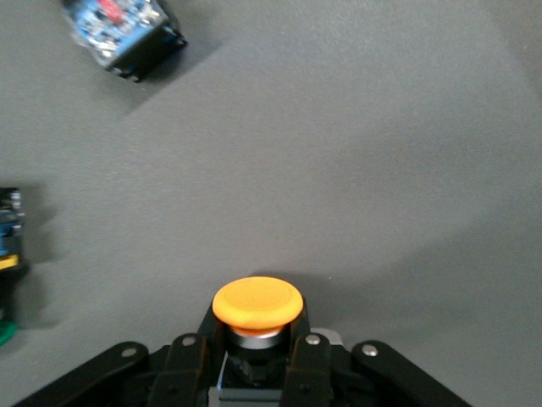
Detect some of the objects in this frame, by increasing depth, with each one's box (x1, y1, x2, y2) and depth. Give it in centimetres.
blue electronic module: [63, 0, 185, 81], 12.8 cm
blue electronic module: [0, 188, 25, 273], 16.0 cm

